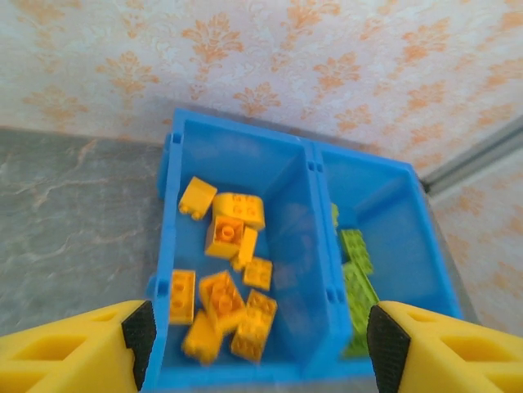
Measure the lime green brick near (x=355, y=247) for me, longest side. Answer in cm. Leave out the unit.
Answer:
6.0
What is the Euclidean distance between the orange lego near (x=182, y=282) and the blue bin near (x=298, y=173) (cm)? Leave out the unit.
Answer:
16.8
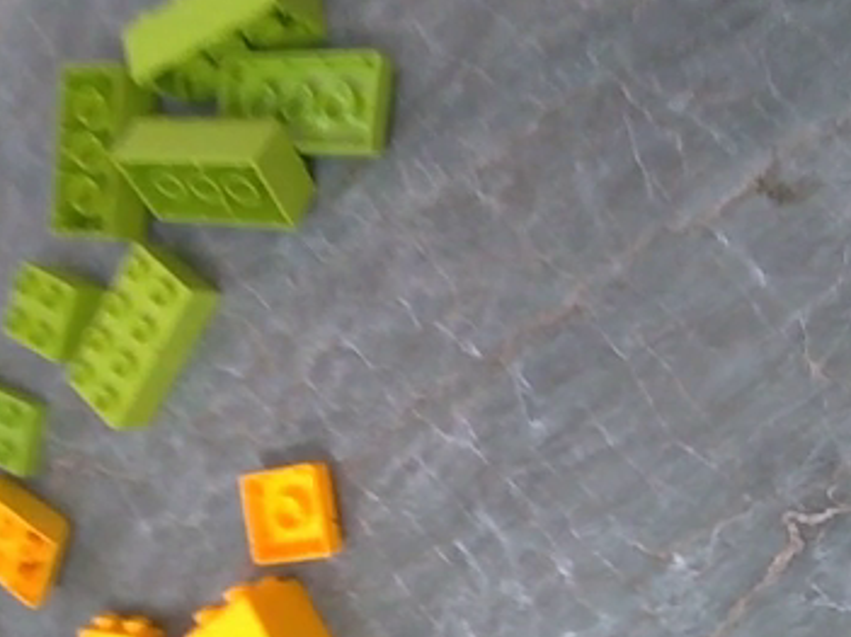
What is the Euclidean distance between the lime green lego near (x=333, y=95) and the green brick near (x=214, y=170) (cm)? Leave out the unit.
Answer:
4.8
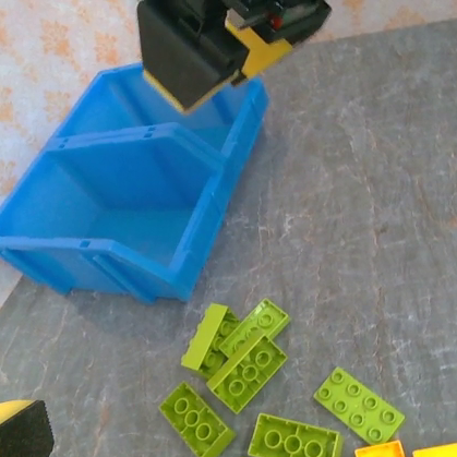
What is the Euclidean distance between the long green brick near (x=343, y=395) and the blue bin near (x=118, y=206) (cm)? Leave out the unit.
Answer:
40.1
